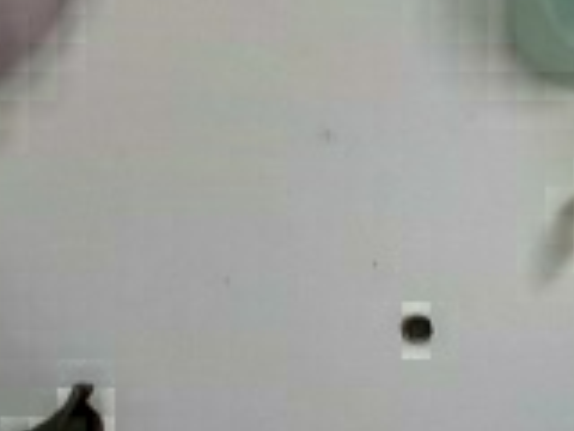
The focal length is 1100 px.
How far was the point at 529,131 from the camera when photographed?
0.653 metres

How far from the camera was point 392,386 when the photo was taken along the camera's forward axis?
659 millimetres

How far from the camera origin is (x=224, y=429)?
64.8 centimetres

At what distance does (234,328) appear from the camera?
2.118 ft

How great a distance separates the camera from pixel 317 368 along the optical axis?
65.3 centimetres

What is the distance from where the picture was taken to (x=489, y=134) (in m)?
0.650

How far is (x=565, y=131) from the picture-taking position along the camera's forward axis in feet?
2.150

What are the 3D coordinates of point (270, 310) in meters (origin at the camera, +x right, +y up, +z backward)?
(-0.009, -0.055, -0.648)

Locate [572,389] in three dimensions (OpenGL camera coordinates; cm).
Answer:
(16.5, -10.2, -67.3)

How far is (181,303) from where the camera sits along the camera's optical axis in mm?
640

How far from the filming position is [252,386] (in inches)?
25.53

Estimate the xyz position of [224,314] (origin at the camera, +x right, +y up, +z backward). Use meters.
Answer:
(-0.036, -0.058, -0.645)
